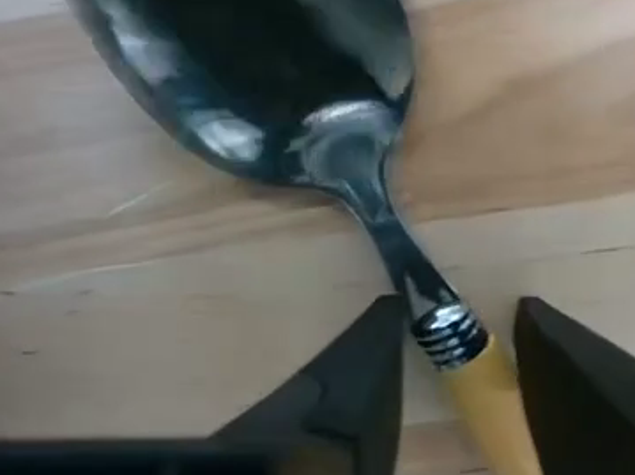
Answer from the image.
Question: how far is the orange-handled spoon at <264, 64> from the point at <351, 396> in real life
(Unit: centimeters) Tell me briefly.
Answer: My estimate is 4.7 cm.

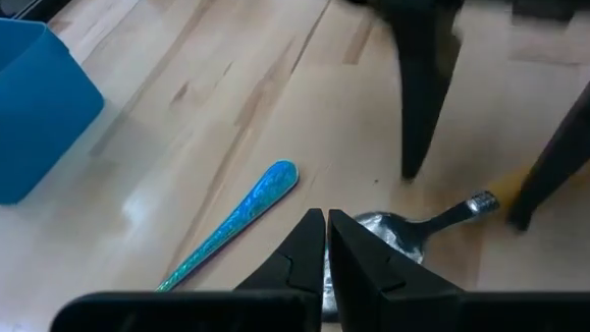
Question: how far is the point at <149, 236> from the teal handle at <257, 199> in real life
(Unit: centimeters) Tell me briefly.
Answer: My estimate is 7.1 cm.

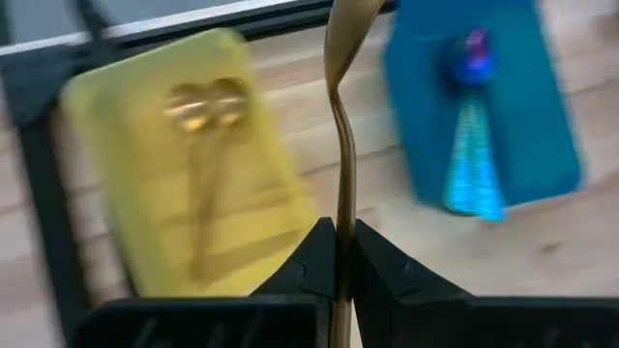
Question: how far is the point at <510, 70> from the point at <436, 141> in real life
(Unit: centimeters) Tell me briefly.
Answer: My estimate is 9.3 cm.

